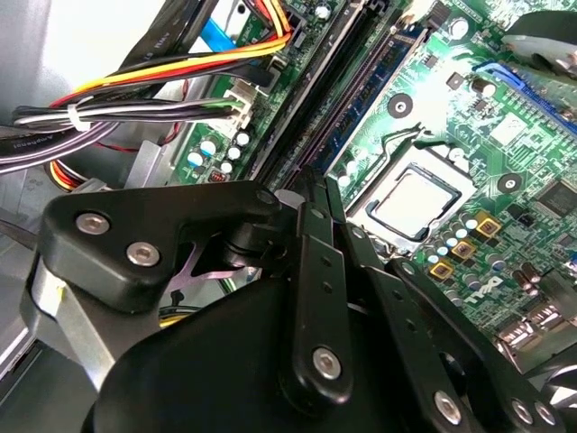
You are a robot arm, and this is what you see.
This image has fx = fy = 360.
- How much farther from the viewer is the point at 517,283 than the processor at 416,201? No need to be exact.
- 32 millimeters.
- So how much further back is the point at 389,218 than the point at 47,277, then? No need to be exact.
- 126 millimeters.
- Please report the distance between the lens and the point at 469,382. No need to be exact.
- 91 millimeters.
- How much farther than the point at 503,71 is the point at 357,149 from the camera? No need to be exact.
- 36 millimeters.
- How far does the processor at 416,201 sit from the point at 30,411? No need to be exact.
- 240 millimeters.
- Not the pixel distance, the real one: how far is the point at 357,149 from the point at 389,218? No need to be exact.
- 44 millimeters.
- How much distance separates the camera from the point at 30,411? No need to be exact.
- 194 millimeters.
